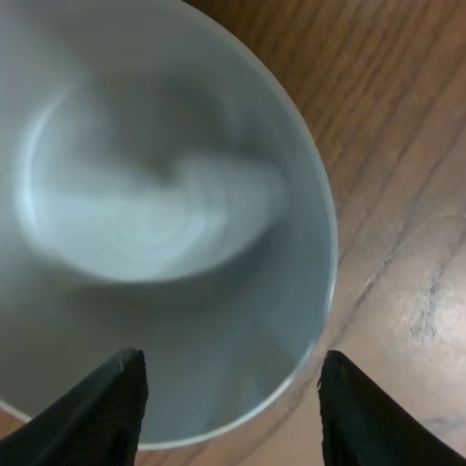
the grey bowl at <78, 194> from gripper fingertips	0.087 m
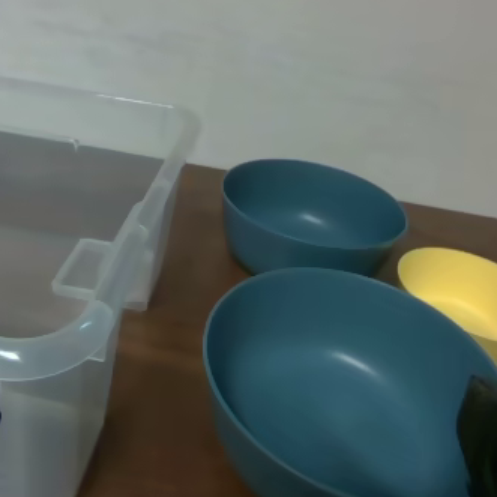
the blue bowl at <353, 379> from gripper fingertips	0.265 m
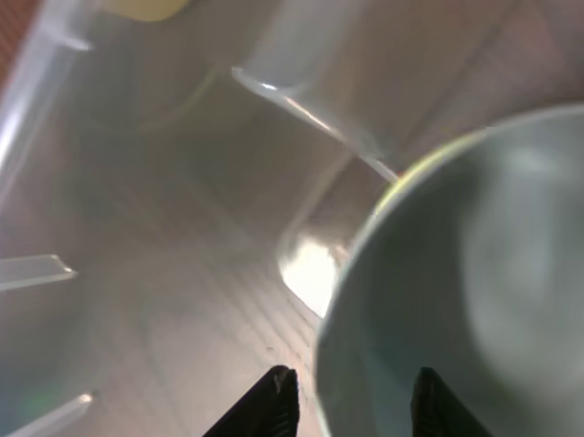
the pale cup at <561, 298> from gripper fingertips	0.103 m
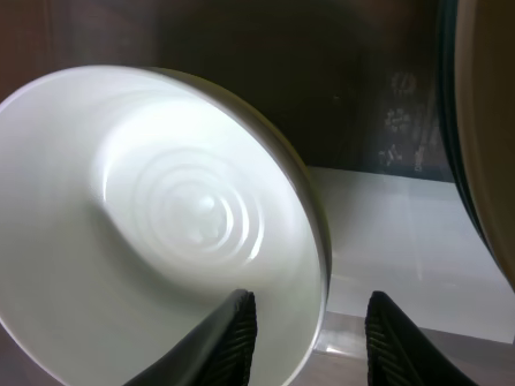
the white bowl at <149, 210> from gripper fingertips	0.104 m
